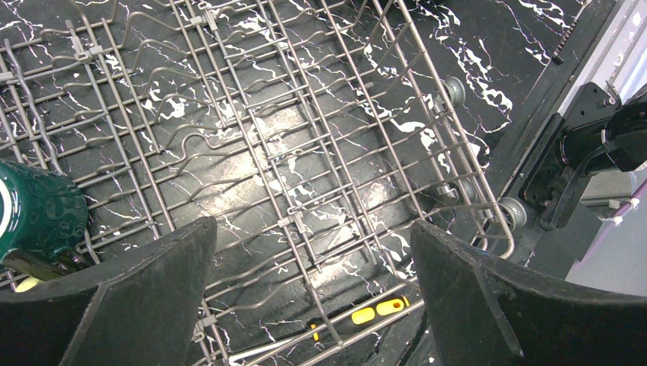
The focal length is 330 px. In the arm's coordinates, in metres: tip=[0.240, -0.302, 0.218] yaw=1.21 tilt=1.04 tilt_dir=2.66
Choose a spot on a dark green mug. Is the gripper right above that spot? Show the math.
Dark green mug: at (43, 206)
Where the gripper would land: (276, 231)
Offset right in the picture ≈ -0.176 m
Offset up in the picture ≈ 0.016 m
Picture right, in the arm's axes = (cos(yaw), sin(yaw)) = (cos(1.21), sin(1.21)) = (0.353, 0.936)
Picture up, in the arm's axes = (-sin(yaw), cos(yaw)) = (-0.936, 0.353)
Move = offset right × picture right + offset up × picture up = -0.176 × (0.353, 0.936) + 0.016 × (-0.936, 0.353) = (-0.077, -0.159) m
New position = tip + move = (0.240, -0.302) + (-0.077, -0.159) = (0.163, -0.461) m
Length of the move = √((-0.077)² + (-0.159)²) = 0.177 m
Lined up (within 0.02 m)? 0.177 ≥ 0.02, so no
